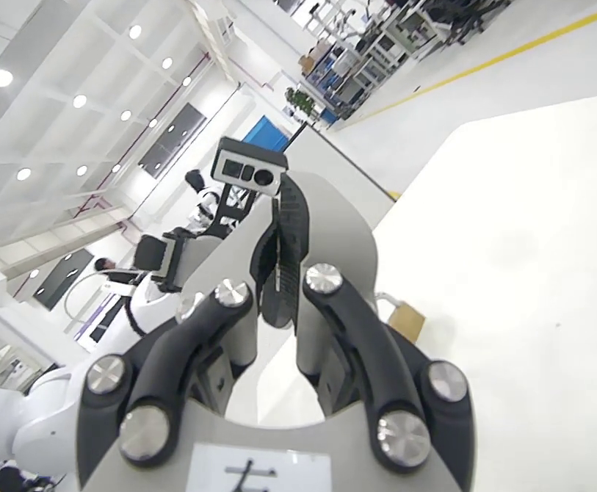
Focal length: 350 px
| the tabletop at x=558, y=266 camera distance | 30 centimeters. |
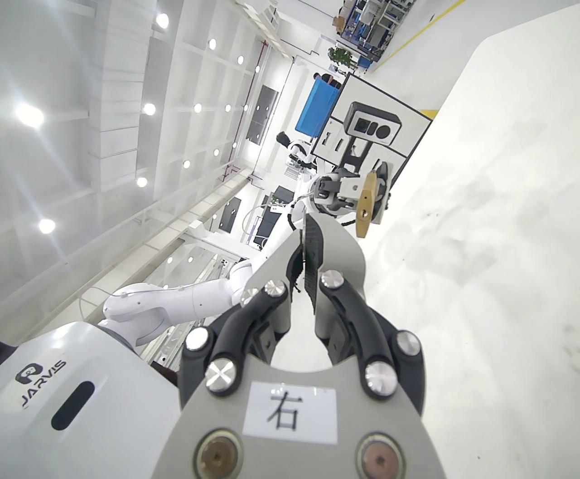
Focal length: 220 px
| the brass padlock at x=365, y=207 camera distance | 19 centimeters. |
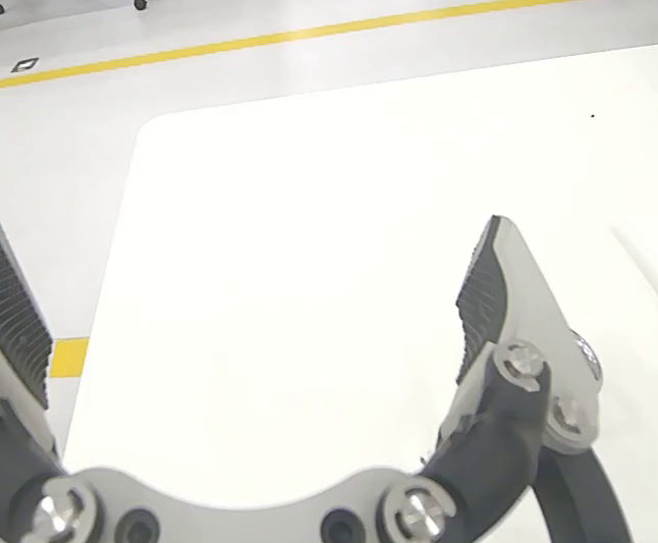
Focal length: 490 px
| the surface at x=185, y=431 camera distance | 29 centimeters. |
